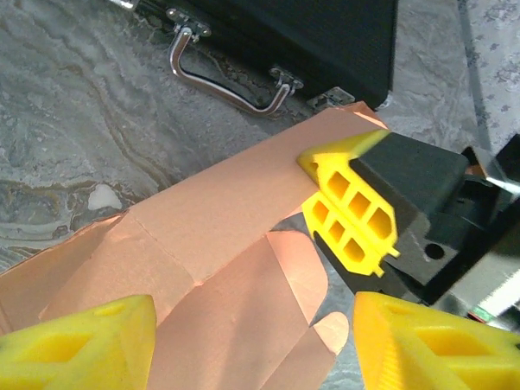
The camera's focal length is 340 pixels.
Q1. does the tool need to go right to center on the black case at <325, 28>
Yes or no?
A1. yes

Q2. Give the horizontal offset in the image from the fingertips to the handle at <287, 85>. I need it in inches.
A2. 1.2 in right, more or less.

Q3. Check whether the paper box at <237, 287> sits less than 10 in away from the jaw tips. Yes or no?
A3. yes

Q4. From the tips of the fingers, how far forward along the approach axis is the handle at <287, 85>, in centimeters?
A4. The handle at <287, 85> is 23.4 cm ahead.

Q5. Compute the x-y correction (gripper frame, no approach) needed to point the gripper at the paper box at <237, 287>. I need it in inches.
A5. You'd move 0.5 in left and 4.7 in down.

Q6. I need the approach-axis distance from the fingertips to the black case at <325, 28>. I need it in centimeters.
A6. The black case at <325, 28> is 24.2 cm ahead.

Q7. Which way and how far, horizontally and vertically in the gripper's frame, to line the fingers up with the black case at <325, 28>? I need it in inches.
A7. Move 2.4 in right and 2.7 in up.

